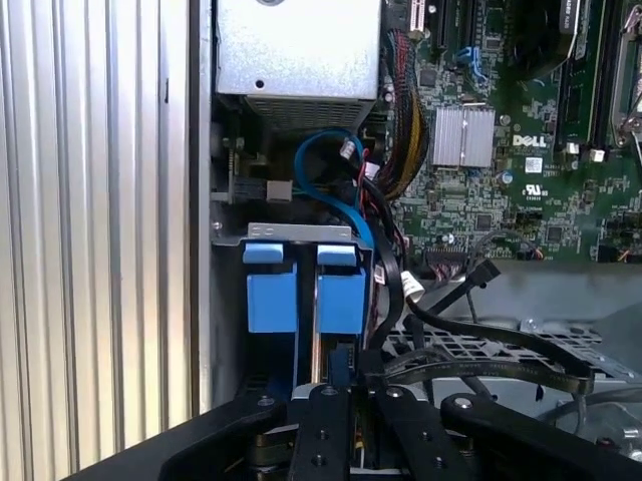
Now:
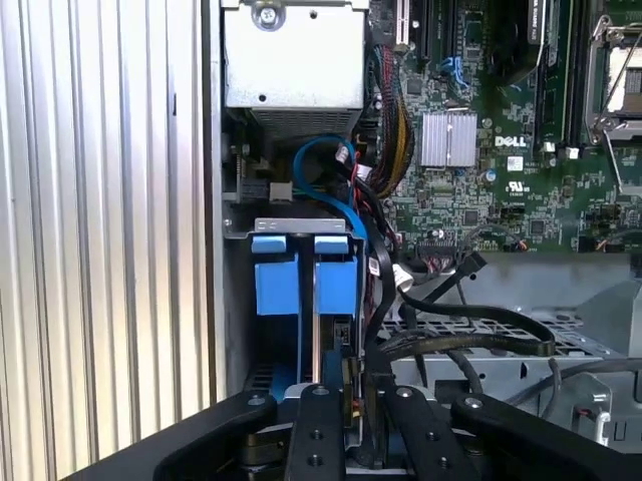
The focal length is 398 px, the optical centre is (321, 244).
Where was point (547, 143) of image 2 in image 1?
[570, 144]
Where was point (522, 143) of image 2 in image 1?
[542, 143]
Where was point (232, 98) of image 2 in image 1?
[224, 83]
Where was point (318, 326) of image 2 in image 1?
[319, 345]
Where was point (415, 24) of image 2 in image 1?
[432, 9]
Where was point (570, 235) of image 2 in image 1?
[589, 244]
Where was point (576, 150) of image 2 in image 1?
[601, 153]
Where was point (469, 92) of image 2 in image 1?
[487, 86]
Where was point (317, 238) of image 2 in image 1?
[320, 248]
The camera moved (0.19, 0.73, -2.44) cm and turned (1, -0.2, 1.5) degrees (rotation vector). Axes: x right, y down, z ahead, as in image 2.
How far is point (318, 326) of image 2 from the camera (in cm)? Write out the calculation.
Match in image 1: (319, 345)
Lens distortion: small
Corrected for the turn = (319, 345) rotated by (-1, 0.2, -1.5) degrees = (323, 352)
Shift in y = 352 − 326 = 26 px
Pixels from centre = 352 − 244 = 108 px
Depth = (focal length × move down − pixels from centre × move ahead) ÷ shift = (398 × 0.73 − 108 × (-2.44)) ÷ 26 = (290.54 − (-263.52)) ÷ 26 = 554.06 ÷ 26 = 21.3 cm
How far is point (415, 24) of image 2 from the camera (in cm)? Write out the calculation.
Match in image 1: (432, 9)
Lens distortion: small
Corrected for the turn = (432, 9) rotated by (-1, 0.2, -1.5) degrees = (426, 15)
Shift in x = 426 − 415 = 11 px
Pixels from centre = 426 − 321 = 105 px
Depth = (focal length × move right − pixels from centre × move ahead) ÷ shift = (398 × 0.19 − 105 × (-2.44)) ÷ 11 = (75.62 − (-256.2)) ÷ 11 = 331.82 ÷ 11 = 30.2 cm
